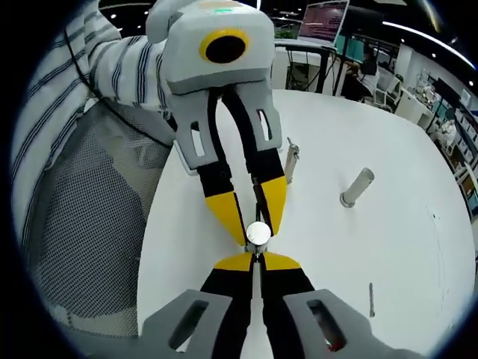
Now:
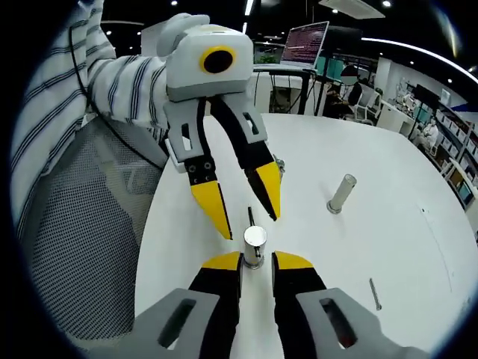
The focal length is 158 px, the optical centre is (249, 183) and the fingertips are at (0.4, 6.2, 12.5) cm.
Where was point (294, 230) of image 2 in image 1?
[304, 222]
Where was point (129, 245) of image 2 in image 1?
[138, 223]
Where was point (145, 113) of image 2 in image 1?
[153, 97]
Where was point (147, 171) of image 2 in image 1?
[156, 149]
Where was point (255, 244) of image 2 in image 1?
[257, 242]
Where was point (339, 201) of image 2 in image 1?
[353, 195]
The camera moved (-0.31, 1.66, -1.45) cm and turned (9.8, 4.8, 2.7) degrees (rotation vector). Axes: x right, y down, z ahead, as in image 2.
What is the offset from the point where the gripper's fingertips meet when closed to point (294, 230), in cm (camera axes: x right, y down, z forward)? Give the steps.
Match in image 1: (304, 222)
Lens distortion: small
With the camera's turn undone = (304, 222) rotated by (-9.8, -4.8, -2.7) degrees = (295, 248)
Parallax in y = 248 - 230 = 18 px
Pixels from centre = 248 - 183 = 65 px
Depth = (focal length × move down - pixels from centre × move ahead) / parallax = (158 × 1.66 - 65 × (-1.45)) / 18 = (262.28 - (-94.25)) / 18 = 356.53 / 18 = 19.8 cm
Right of the camera ≈ 6.0 cm
Down from the camera ≈ 6.3 cm
Offset = (right, down, depth) - fingertips = (6.0, 6.3, 19.8) - (0.4, 6.2, 12.5) = (5.6, 0.1, 7.3) cm
Between the fingers? no
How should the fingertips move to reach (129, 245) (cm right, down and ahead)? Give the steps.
Match in image 1: (138, 223)
Lens distortion: too large to triangulate
Estimated depth ≈ 18.3 cm
Right of the camera ≈ -19.0 cm
Down from the camera ≈ 9.9 cm
Offset = (right, down, depth) - fingertips = (-19.0, 9.9, 18.3) - (0.4, 6.2, 12.5) = (-19.4, 3.7, 5.8) cm
Between the fingers? no
